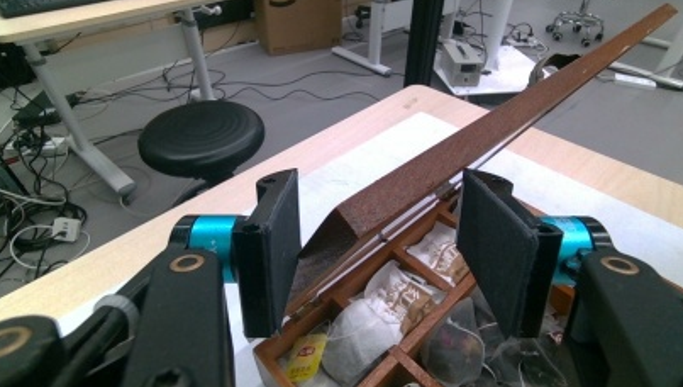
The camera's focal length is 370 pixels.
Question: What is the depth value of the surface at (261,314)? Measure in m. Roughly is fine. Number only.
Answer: 0.08

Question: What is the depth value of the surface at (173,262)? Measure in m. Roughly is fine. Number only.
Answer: 0.07

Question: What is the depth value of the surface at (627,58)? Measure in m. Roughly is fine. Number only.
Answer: 2.36

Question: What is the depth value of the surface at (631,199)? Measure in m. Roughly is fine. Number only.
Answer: 0.44

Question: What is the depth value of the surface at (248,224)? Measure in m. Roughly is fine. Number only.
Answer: 0.08

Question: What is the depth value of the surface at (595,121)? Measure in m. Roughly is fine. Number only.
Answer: 1.79

